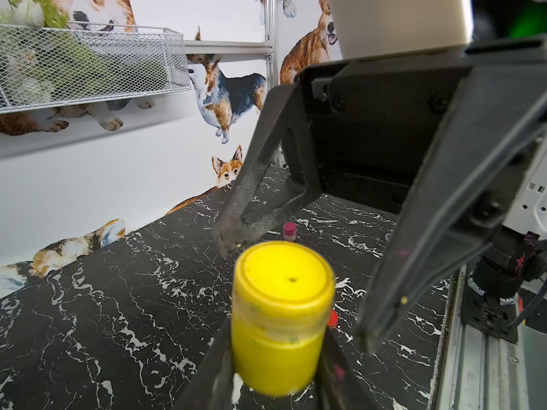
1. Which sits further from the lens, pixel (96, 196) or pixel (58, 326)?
pixel (96, 196)
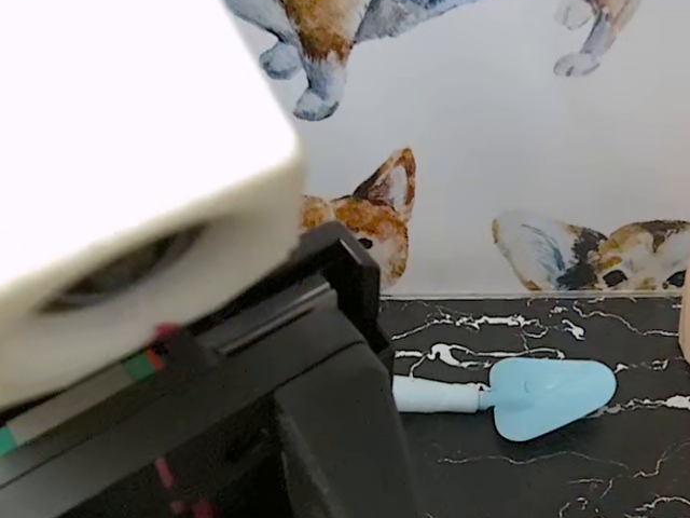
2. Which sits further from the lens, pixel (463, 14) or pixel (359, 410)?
pixel (463, 14)
